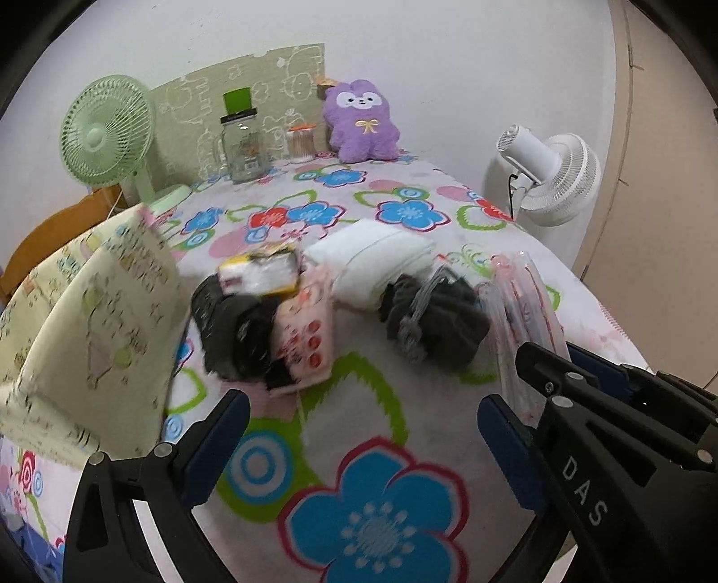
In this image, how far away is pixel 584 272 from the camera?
0.932 meters

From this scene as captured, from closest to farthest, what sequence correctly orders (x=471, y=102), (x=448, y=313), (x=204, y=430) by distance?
1. (x=204, y=430)
2. (x=448, y=313)
3. (x=471, y=102)

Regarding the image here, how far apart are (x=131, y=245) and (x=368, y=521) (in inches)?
7.62

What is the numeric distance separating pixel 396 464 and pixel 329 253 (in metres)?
0.146

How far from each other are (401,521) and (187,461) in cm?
9.0

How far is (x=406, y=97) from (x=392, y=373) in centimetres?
65.7

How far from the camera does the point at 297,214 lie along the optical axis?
12.06 inches

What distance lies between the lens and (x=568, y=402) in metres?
0.060

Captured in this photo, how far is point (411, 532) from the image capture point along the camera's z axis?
9.1cm

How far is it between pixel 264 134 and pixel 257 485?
25.63 inches

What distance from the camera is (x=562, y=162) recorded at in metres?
0.467

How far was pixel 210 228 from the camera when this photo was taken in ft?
1.012

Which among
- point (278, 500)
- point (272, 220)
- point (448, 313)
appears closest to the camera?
point (278, 500)

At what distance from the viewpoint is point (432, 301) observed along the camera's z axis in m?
0.142

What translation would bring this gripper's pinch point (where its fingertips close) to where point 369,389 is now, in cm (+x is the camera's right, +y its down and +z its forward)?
(0.4, 0.6, 1.5)

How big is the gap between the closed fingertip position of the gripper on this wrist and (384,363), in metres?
0.030

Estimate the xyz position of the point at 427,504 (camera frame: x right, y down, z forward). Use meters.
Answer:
(0.029, 0.085, 0.100)

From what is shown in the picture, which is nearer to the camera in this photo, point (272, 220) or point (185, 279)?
point (185, 279)

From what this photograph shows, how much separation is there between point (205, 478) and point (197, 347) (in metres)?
0.128

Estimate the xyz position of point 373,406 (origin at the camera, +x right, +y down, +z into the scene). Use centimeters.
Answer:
(0.6, 4.8, 13.8)

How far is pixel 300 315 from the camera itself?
165mm

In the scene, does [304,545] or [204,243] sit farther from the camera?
[204,243]

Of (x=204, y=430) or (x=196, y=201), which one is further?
(x=196, y=201)

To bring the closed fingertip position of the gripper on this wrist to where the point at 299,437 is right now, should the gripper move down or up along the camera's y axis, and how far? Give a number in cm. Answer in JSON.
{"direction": "down", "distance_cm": 2.7}

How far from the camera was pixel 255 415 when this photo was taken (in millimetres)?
136

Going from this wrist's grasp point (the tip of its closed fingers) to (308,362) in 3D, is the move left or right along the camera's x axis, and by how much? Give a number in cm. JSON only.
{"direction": "left", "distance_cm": 2.8}

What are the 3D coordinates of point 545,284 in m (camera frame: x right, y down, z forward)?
(0.158, -0.026, 0.200)
